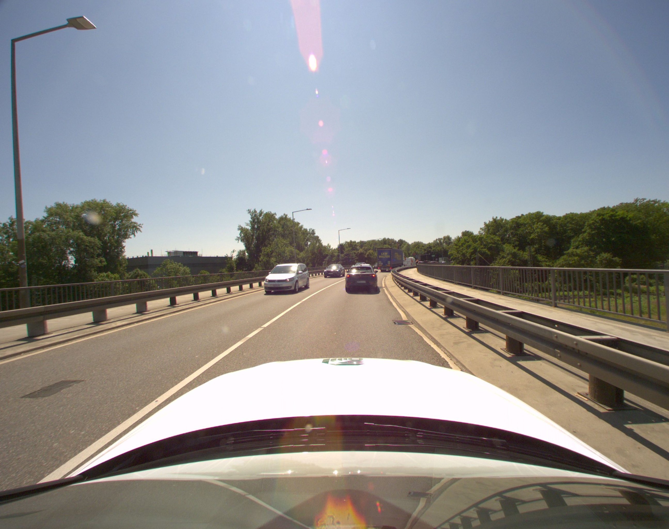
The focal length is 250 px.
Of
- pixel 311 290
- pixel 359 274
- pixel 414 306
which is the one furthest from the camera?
pixel 311 290

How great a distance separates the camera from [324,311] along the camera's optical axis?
317 inches

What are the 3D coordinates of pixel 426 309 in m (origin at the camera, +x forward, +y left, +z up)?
(7.39, -2.57, -1.35)

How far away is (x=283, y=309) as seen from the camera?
8.46 metres

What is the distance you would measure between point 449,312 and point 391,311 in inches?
76.0

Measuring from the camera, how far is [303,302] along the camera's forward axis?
1009cm

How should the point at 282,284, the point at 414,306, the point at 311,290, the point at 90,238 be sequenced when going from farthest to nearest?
1. the point at 90,238
2. the point at 311,290
3. the point at 282,284
4. the point at 414,306

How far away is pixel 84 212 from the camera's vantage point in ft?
248

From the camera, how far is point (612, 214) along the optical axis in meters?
68.3

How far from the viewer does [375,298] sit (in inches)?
416

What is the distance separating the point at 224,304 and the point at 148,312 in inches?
99.6

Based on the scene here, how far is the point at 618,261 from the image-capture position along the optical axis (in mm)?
58126

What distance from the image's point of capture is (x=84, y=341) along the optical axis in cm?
528

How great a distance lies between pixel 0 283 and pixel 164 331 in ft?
369

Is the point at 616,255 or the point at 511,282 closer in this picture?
the point at 511,282

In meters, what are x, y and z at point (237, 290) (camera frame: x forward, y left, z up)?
(14.62, 5.92, -1.61)

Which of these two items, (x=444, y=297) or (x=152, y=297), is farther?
(x=152, y=297)

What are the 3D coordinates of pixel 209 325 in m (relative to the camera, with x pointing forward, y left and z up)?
(6.41, 3.31, -1.58)

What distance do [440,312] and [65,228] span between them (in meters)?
111

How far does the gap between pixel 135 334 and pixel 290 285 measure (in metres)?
8.07

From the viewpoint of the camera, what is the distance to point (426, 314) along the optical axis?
22.0ft

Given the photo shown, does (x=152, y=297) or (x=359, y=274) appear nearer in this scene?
(x=152, y=297)

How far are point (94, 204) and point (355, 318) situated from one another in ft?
349
